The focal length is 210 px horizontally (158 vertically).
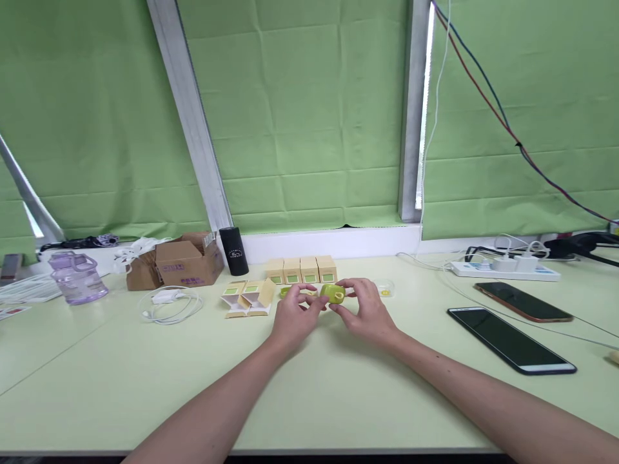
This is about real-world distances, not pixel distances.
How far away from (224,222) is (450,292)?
811 mm

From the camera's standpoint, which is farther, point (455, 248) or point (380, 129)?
point (455, 248)

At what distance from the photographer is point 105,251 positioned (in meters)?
0.774

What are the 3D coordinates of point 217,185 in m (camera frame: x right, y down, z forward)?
(-0.357, -0.240, 0.772)

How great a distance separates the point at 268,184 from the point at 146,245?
20.58 inches

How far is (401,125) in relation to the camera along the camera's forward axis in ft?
2.442

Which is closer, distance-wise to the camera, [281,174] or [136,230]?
[281,174]

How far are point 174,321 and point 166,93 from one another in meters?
0.964

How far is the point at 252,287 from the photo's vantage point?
0.557 meters

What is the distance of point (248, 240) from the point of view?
78.2 centimetres

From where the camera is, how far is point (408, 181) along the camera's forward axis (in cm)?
81.2

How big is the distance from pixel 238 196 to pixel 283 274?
0.466 m

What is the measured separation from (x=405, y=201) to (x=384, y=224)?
15.4 cm

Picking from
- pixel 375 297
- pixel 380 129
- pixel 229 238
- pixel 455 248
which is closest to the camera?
pixel 375 297

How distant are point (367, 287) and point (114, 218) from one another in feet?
3.630

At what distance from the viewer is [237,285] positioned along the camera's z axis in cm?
56.4

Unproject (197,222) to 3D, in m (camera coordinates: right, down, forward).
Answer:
(-0.500, -0.056, 0.882)

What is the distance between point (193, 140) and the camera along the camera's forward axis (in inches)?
27.78

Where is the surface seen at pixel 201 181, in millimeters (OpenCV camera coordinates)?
(-414, -255, 758)

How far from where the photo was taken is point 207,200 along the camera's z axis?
2.575ft

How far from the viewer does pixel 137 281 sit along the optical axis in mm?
656

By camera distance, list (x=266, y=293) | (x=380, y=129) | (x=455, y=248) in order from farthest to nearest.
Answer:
(x=455, y=248) > (x=380, y=129) > (x=266, y=293)
